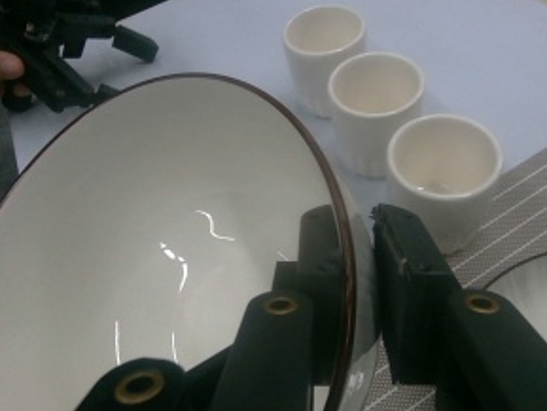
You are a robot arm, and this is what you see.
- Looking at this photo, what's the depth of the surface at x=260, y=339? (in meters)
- I'd estimate 0.061 meters.
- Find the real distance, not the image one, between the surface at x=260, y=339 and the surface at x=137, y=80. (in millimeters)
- They're about 415 millimeters apart.
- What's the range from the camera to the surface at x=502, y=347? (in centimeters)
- I'd say 5.5 centimeters.
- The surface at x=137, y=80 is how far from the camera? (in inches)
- Around 16.8 inches.
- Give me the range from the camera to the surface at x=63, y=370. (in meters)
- 0.135 meters from the camera.
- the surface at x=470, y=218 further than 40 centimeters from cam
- no
